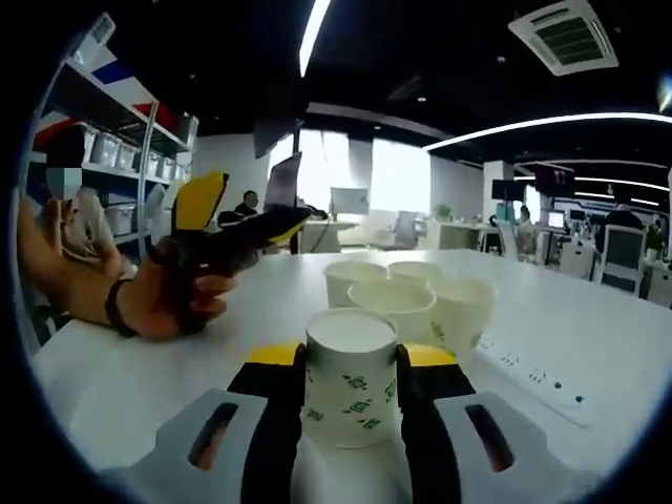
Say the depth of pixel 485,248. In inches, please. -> It's about 130.7 inches away.
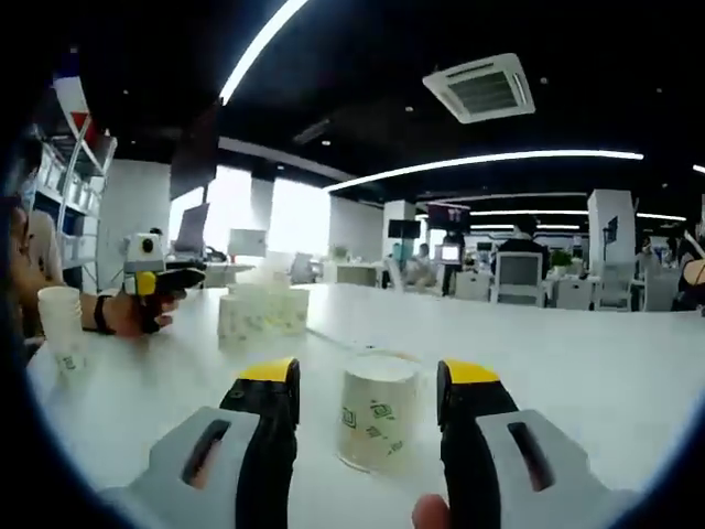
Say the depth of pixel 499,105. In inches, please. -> It's about 71.3 inches away.
